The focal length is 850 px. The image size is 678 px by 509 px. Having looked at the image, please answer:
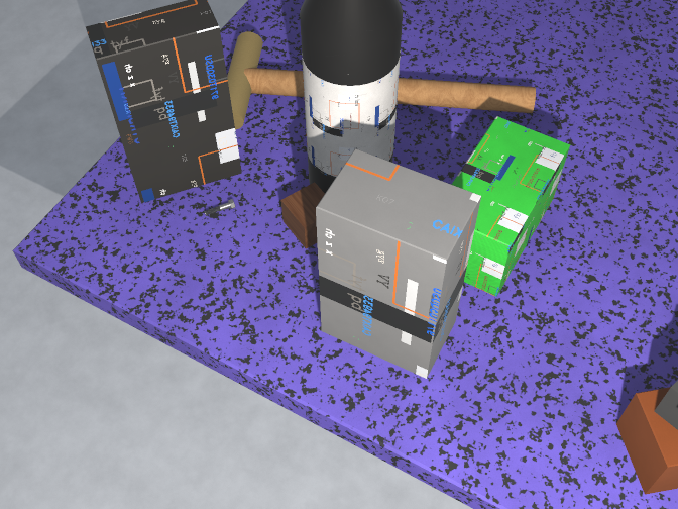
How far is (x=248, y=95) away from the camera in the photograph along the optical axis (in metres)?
0.821

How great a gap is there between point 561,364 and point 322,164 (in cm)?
25.3

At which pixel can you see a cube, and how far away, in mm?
[671,449], 574 mm

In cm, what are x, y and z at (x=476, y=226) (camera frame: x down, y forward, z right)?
(-2.1, 65.9, 10.6)

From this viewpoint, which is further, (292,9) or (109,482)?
(109,482)

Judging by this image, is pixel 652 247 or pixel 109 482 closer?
pixel 652 247

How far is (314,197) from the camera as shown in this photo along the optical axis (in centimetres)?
73.0

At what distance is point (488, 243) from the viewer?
0.659m

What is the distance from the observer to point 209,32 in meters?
0.645

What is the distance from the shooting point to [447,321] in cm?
64.7

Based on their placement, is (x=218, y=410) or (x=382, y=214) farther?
(x=218, y=410)

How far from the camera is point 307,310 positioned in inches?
27.60

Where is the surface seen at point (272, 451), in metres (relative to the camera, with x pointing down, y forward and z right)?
(0.330, 1.423, -0.111)

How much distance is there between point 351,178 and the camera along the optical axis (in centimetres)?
56.9

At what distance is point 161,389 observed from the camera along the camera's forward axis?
1.489 metres

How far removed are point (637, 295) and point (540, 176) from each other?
129 mm

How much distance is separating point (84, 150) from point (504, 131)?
1298 millimetres

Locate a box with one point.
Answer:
(168, 96)

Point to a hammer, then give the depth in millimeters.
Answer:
(409, 88), 813 millimeters

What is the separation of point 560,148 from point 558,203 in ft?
0.241
